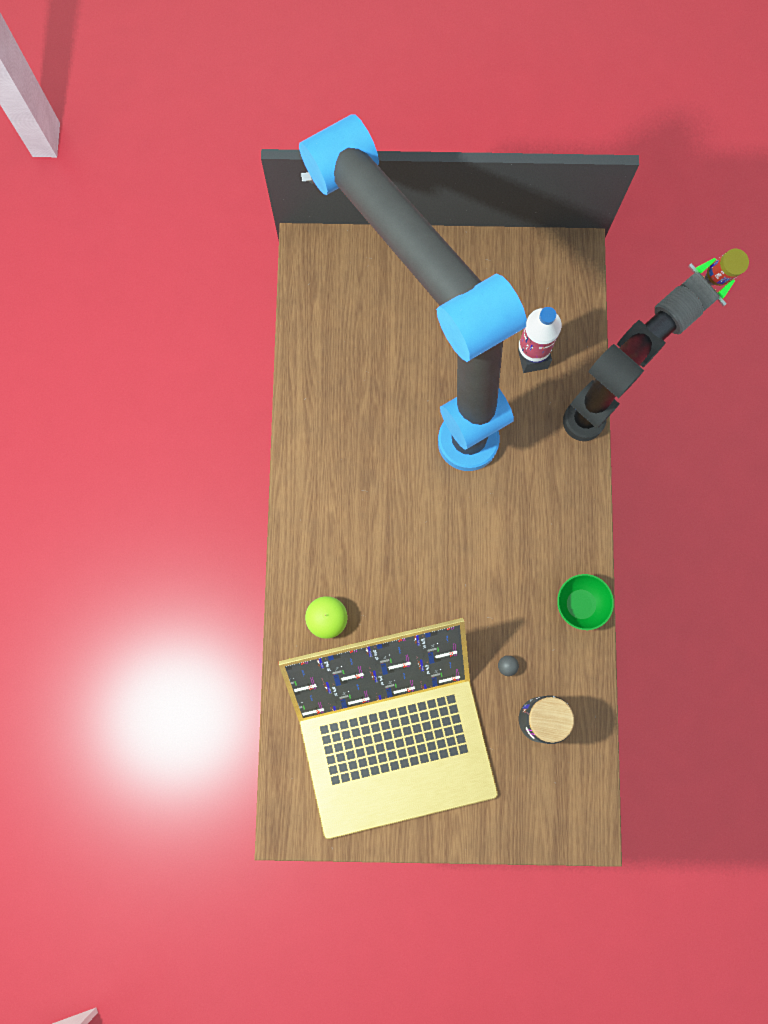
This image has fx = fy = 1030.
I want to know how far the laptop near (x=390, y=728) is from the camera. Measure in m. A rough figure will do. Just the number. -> 2.0
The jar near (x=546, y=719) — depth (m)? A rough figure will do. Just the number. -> 1.8
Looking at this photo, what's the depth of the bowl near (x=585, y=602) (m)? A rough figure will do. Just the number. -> 2.0
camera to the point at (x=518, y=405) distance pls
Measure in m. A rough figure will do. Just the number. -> 2.1
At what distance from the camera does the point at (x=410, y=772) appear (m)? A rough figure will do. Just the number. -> 1.9
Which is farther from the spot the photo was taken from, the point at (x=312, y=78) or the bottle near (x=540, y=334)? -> point at (x=312, y=78)
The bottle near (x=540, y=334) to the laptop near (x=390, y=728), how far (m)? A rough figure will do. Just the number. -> 0.8
